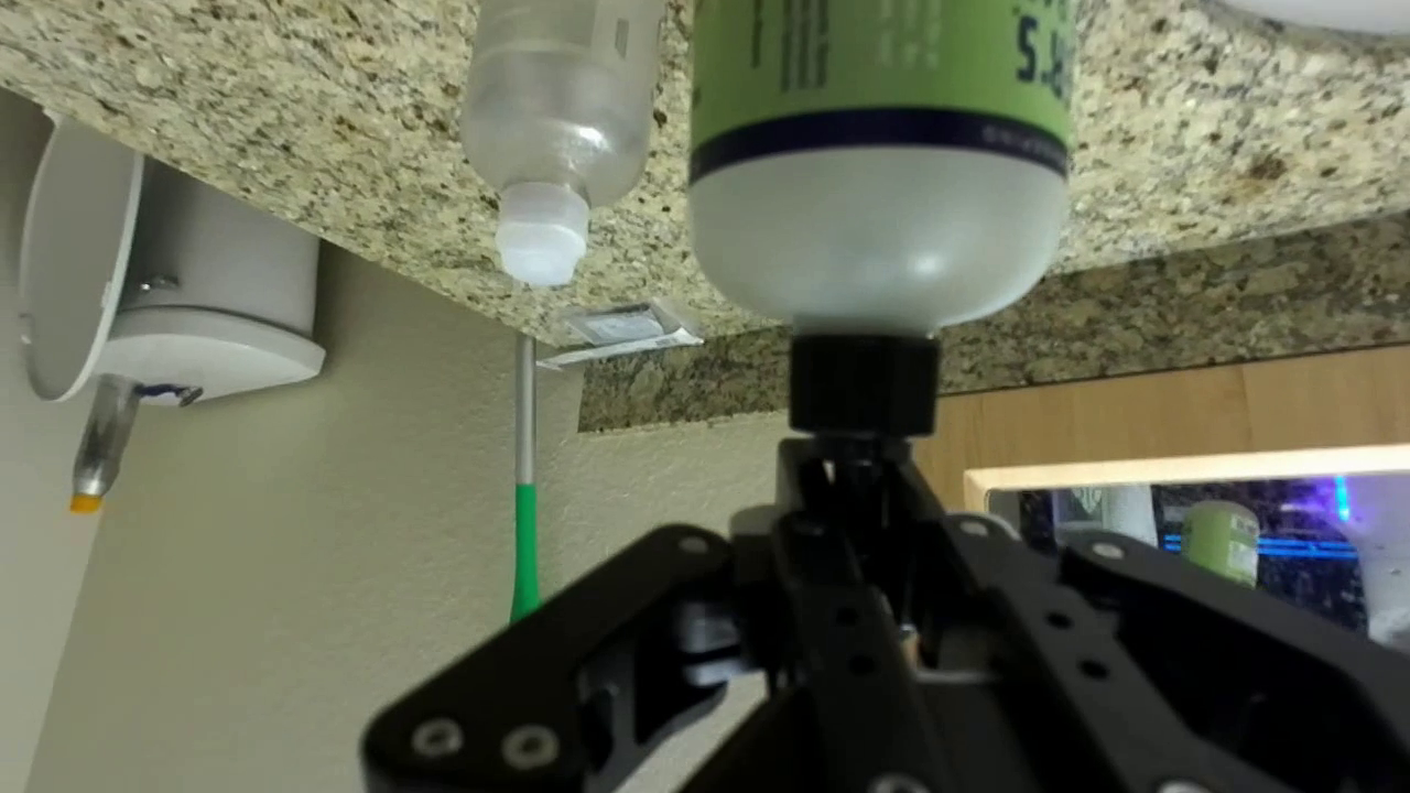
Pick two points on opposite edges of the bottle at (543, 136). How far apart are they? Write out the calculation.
Actual size: about 5.6 cm
Opposite edges: (460, 127), (648, 148)
Apparent size = sqrt((648 - 460)^2 + (148 - 127)^2) = 189 px
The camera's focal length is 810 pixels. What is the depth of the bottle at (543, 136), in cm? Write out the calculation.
Distance = focal length * actual size / apparent size = 810 * 5.6 / 189 = 24.0 cm
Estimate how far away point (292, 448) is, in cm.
109.6
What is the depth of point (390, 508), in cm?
94.3
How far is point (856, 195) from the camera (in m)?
0.120
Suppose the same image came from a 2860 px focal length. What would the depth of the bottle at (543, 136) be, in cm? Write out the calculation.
Distance = focal length * actual size / apparent size = 2860 * 5.6 / 189 = 84.7 cm
